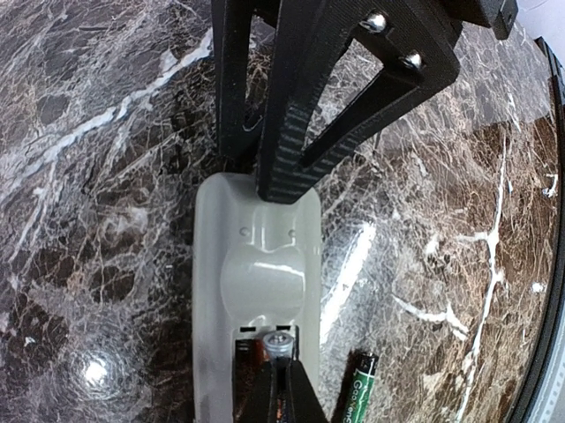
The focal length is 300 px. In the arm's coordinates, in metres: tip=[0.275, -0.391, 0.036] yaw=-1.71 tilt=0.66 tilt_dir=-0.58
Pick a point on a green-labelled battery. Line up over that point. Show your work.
Green-labelled battery: pixel (365, 367)
Going straight down, the gripper lands at: (261, 352)
Error right in the picture ≈ 0.046 m
Error up in the picture ≈ -0.012 m
Picture right, in the arm's axes = (cos(yaw), sin(yaw)) = (cos(-1.71), sin(-1.71)) = (-0.139, -0.990)
Picture up, in the arm's axes = (-sin(yaw), cos(yaw)) = (0.990, -0.139)
Move = error right × picture right + error up × picture up = 0.046 × (-0.139, -0.990) + (-0.012) × (0.990, -0.139) = (-0.018, -0.044) m
New position = tip + move = (0.275, -0.391) + (-0.018, -0.044) = (0.257, -0.435) m
Distance to move = √((-0.018)² + (-0.044)²) = 0.048 m
Lined up to begin with (within 0.02 m)? 0.048 ≥ 0.02, so no
